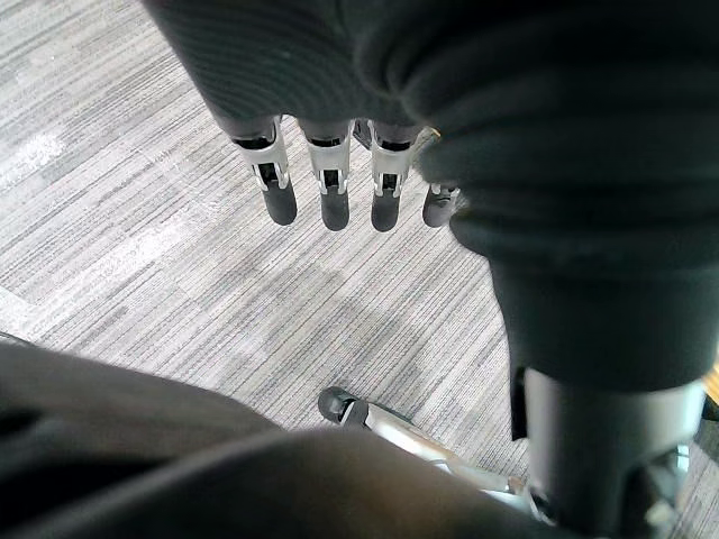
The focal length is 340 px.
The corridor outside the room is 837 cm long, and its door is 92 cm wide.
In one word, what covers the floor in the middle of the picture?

Carpet

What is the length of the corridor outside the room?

837 cm

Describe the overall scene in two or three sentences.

The view looks down at a floor with a streaky grey pattern. Robotic fingers with dark tips hang in from the top, and a large dark, ridged part fills much of the right side. Blurry dark material covers the lower left, with a metallic, dark-tipped part showing near the bottom.

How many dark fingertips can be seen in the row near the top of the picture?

There are four dark fingertips in the row.

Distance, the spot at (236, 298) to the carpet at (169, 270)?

Approx. 131 mm

